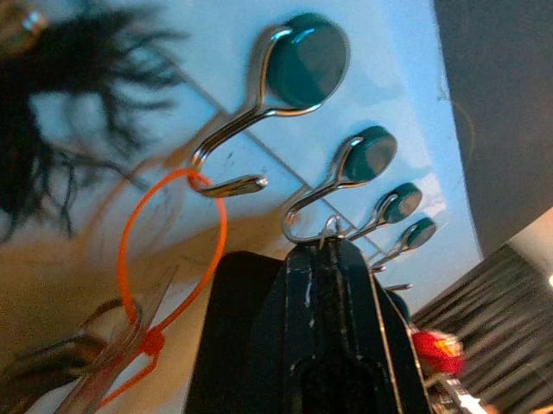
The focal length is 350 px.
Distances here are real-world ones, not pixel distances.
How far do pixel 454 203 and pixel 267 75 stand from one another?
15.4 cm

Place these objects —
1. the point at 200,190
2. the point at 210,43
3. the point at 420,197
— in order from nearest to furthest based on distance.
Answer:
1. the point at 210,43
2. the point at 200,190
3. the point at 420,197

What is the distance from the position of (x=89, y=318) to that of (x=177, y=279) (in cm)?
2.5

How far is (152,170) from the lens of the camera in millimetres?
75

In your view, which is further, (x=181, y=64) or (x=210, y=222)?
(x=210, y=222)

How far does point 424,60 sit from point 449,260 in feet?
0.676

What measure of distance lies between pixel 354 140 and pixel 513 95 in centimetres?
8.5

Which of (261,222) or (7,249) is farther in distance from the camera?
(261,222)

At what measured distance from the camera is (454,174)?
0.163 meters

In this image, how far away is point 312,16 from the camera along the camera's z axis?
0.225ft

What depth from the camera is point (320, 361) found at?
0.064 metres

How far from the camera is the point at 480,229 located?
0.829 feet

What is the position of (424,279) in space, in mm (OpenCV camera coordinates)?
(109, 55, 265)

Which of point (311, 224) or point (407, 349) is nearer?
point (407, 349)

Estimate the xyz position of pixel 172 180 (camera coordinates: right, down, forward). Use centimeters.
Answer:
(-2.4, -0.6, 7.9)

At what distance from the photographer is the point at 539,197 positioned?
275 millimetres

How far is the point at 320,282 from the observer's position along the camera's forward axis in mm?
79

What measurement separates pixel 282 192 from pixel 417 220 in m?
0.101

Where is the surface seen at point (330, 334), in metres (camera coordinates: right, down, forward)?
(0.010, 0.025, 0.068)

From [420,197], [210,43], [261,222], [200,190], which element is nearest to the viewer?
[210,43]

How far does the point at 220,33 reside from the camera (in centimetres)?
6.2

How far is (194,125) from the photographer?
0.238 feet

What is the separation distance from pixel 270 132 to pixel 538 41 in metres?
0.111
